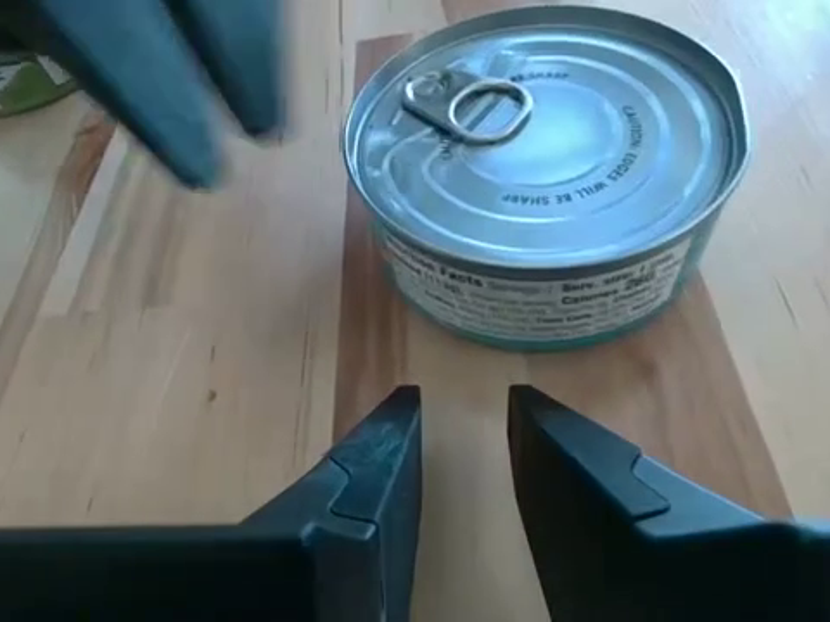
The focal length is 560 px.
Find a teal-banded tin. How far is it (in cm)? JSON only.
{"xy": [549, 137], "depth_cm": 12.1}
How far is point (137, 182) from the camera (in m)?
0.182
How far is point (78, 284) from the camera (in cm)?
16.1
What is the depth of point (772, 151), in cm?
15.0
